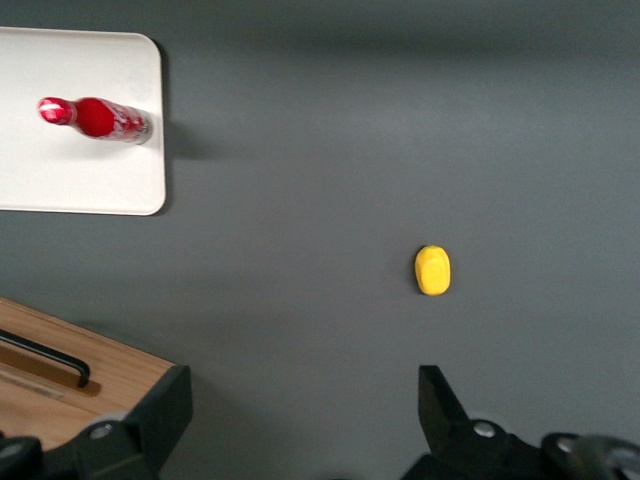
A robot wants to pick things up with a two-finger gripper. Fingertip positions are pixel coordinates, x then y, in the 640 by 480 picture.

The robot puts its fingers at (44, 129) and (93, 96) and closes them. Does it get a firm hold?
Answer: Yes

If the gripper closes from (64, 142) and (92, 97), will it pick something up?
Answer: Yes

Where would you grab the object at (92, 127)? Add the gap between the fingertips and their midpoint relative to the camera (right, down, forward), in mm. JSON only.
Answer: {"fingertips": [[77, 137], [80, 93]], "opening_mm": 50, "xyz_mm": [-282, -143, 438]}

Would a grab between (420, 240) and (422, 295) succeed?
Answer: Yes

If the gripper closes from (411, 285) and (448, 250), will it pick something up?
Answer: Yes

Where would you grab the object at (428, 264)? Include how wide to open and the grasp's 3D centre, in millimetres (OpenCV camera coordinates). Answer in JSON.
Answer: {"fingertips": [[407, 269], [451, 266]], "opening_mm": 71, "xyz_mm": [168, 44, 616]}

